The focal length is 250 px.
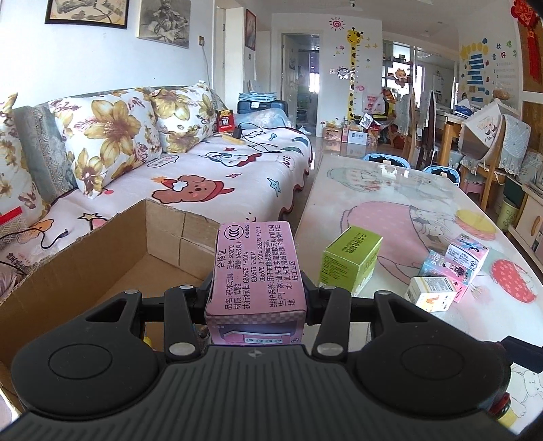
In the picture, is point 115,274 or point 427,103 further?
point 427,103

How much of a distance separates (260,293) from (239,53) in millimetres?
2963

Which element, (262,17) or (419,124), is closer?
(419,124)

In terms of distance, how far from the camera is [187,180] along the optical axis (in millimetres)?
907

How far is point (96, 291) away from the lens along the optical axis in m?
0.257

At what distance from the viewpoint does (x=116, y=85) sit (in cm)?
101.3

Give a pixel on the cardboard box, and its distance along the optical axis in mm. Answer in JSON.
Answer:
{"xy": [102, 258], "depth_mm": 258}

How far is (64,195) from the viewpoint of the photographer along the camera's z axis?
2.215 ft

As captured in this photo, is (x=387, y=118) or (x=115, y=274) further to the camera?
(x=387, y=118)

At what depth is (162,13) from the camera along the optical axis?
109.4 centimetres

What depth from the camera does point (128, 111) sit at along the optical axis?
800mm

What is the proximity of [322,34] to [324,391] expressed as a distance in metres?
4.330

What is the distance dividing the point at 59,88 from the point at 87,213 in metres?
0.626

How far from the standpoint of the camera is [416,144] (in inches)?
80.68

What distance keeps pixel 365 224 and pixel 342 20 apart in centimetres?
408.9

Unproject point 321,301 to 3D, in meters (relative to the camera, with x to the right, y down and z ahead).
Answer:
(0.027, 0.036, 0.099)

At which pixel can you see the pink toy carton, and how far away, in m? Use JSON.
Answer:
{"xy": [255, 268], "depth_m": 0.117}

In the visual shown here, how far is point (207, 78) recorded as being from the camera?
1833 mm

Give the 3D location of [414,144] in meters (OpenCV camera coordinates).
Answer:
(1.562, -0.704, 2.098)
